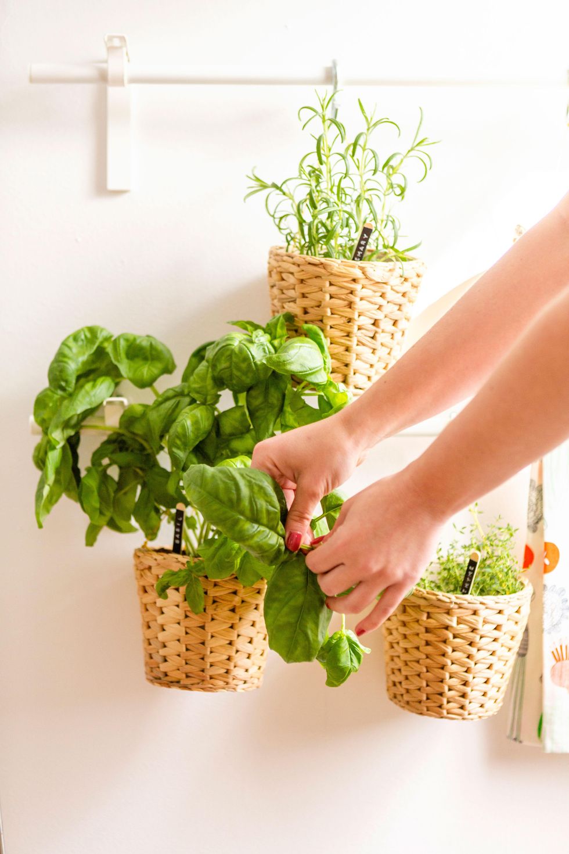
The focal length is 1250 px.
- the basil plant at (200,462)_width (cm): 26
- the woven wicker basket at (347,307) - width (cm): 14
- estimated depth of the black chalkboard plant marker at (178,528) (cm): 111
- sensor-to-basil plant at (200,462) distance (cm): 106
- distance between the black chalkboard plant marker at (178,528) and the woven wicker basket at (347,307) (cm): 25
